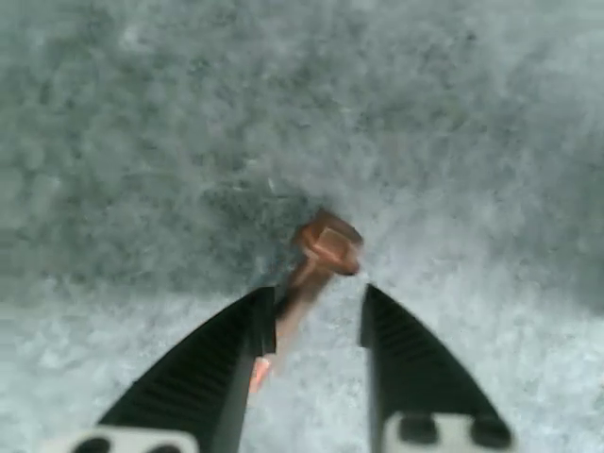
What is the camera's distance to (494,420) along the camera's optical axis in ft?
0.259

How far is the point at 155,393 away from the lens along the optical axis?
8.7cm

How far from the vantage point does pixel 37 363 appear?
120 millimetres

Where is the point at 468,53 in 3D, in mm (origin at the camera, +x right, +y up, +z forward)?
(46, 48, 117)

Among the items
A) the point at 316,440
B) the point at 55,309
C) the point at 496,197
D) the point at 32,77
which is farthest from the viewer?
the point at 316,440

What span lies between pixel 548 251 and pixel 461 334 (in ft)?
0.143

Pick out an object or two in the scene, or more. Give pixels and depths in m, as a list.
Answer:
- copper bolt [324,249]: 0.120 m

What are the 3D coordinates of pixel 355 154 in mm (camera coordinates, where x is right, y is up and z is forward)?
(15, 21, 120)

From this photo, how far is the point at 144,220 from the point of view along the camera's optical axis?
0.368ft

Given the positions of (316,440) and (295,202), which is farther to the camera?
(316,440)

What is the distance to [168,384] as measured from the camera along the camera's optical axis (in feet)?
0.293

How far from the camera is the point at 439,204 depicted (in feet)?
0.440

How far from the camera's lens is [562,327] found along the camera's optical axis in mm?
174

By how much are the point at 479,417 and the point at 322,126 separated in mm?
77

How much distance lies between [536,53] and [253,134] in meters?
0.085

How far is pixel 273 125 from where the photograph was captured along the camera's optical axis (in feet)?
0.364

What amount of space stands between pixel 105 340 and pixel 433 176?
108mm
